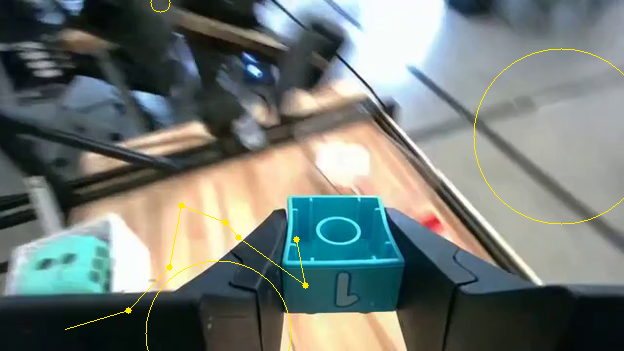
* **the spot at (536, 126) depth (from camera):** 2.10 m.
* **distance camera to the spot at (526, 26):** 3.02 m.
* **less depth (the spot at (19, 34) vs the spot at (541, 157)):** The spot at (19, 34).
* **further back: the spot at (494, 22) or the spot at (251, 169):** The spot at (494, 22).
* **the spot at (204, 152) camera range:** 0.75 m.
